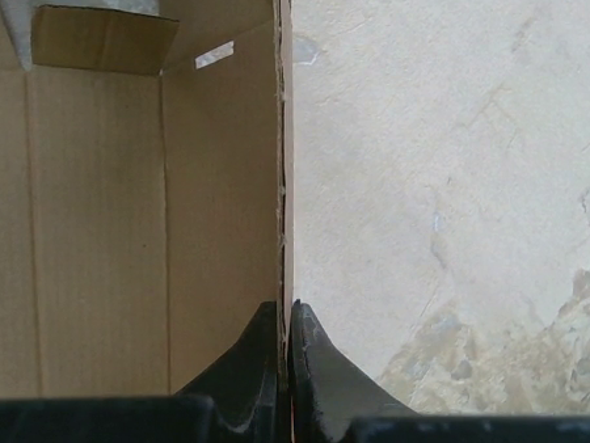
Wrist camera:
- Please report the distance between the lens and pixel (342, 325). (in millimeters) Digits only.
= 253
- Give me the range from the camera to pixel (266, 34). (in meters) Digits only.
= 0.162
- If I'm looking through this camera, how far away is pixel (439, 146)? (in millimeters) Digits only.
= 270
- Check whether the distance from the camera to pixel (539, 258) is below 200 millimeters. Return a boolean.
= False
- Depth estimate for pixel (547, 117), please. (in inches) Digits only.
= 12.0
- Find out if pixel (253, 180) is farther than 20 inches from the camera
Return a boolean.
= False
